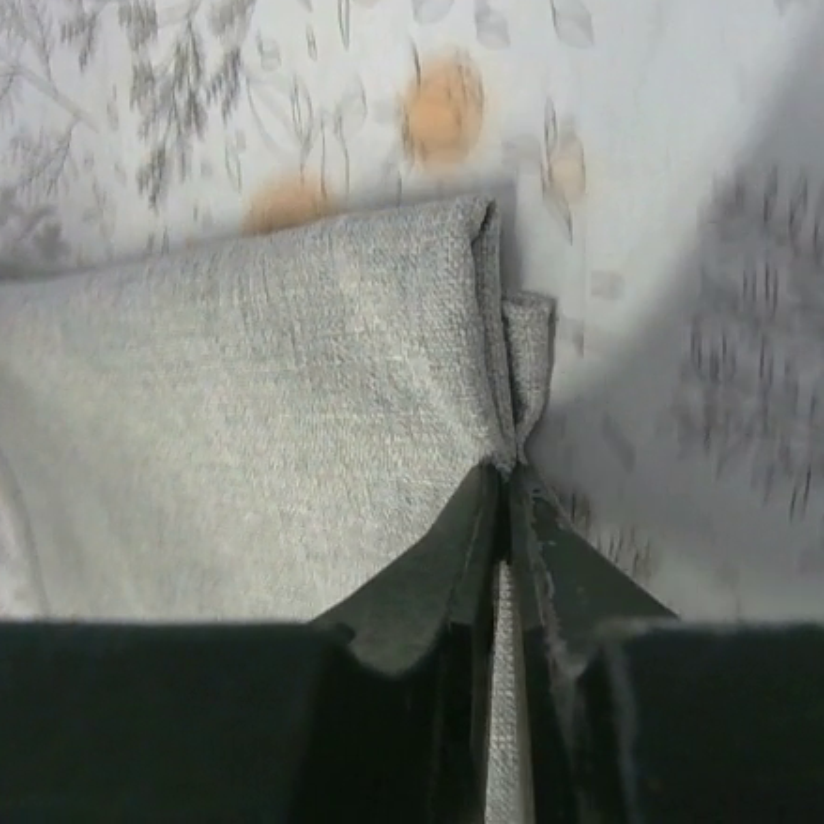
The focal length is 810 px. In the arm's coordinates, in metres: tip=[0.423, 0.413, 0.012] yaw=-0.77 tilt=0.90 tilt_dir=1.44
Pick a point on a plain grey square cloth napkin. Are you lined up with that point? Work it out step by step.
Plain grey square cloth napkin: pixel (250, 412)
Going straight down, the gripper lands at: (519, 476)
Error right in the picture ≈ -0.078 m
Error up in the picture ≈ 0.003 m
Picture right, in the arm's axes = (cos(yaw), sin(yaw)) = (cos(-0.77), sin(-0.77)) = (0.718, -0.696)
Picture up, in the arm's axes = (-sin(yaw), cos(yaw)) = (0.696, 0.718)
Move = error right × picture right + error up × picture up = -0.078 × (0.718, -0.696) + 0.003 × (0.696, 0.718) = (-0.054, 0.056) m
New position = tip + move = (0.423, 0.413) + (-0.054, 0.056) = (0.369, 0.469) m
Length of the move = √((-0.054)² + 0.056²) = 0.078 m
Lined up (within 0.02 m)? 0.078 ≥ 0.02, so no
